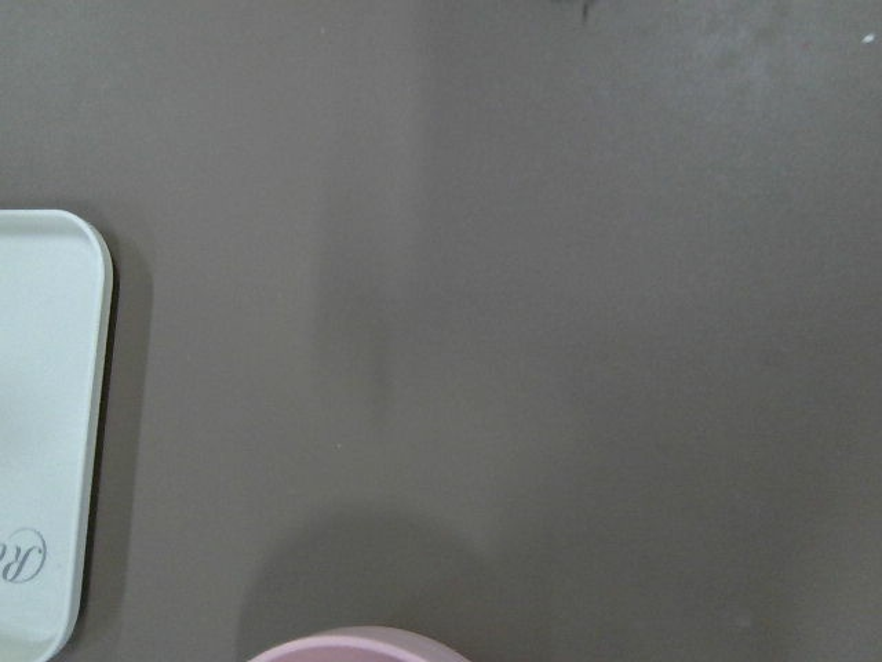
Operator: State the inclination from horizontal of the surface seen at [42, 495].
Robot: 1°
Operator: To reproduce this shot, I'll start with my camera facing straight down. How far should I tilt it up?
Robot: 17°
